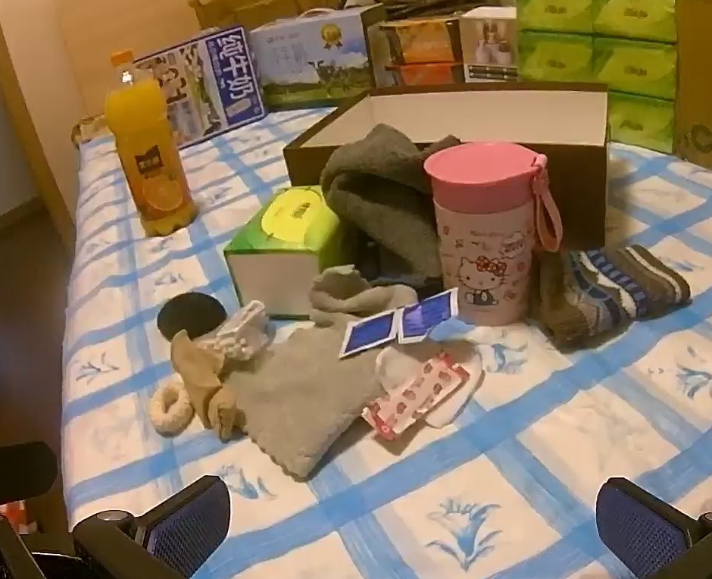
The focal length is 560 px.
From the look of it, the open dark box located at [491, 107] is 72.4 centimetres from the camera.
The straight-line distance between the grey cloth located at [301, 399] and the tan stocking located at [203, 383] is 8.2 centimetres.
The striped sock located at [612, 285] has a depth from the camera of 45.4 centimetres.
The grey cloth located at [301, 399] sits 42.7 centimetres from the camera.
The distance of the orange juice bottle located at [150, 156] from the striped sock located at [612, 285] is about 61.3 centimetres.
The camera sees the pink-lidded cup located at [487, 232] at a depth of 43.4 centimetres.
From the viewpoint of this photo, the orange juice bottle located at [150, 156] is 74.4 centimetres away.
The range from the camera to the green tissue box located at [282, 247] is 50.2 centimetres.
